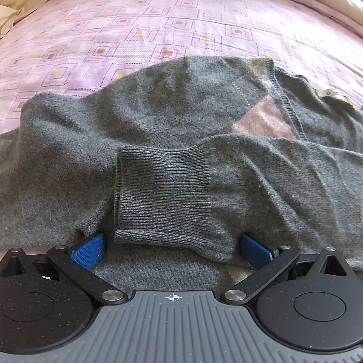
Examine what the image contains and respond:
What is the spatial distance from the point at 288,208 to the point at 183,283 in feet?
0.29

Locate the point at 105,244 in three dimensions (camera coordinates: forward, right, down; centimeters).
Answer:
(12.9, -5.1, 4.3)

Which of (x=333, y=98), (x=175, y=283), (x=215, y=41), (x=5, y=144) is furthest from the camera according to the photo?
(x=215, y=41)

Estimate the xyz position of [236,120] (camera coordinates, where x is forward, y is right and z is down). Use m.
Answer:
(0.166, 0.046, -0.051)

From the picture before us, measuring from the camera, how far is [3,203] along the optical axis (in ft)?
0.45

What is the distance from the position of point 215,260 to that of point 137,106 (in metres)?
0.14

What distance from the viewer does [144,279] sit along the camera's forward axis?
4.95 inches

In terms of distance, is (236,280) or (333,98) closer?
(236,280)

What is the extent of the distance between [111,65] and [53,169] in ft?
0.43

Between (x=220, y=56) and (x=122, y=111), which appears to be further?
(x=220, y=56)

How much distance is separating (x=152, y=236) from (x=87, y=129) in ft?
0.34

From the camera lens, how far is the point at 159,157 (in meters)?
0.14

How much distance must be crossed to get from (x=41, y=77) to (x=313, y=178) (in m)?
0.31

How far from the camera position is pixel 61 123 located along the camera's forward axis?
5.79 inches

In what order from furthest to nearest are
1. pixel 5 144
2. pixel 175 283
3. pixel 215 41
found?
pixel 215 41, pixel 5 144, pixel 175 283

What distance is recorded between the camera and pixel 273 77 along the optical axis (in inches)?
7.31

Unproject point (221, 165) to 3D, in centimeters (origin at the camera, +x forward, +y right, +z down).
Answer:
(14.2, 2.8, -1.1)

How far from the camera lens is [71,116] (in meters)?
0.15

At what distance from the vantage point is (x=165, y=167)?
0.14 metres

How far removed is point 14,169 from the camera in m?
0.14

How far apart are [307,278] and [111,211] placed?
4.82 inches

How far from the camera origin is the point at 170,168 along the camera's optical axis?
0.456 ft

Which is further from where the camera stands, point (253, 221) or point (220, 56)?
point (220, 56)
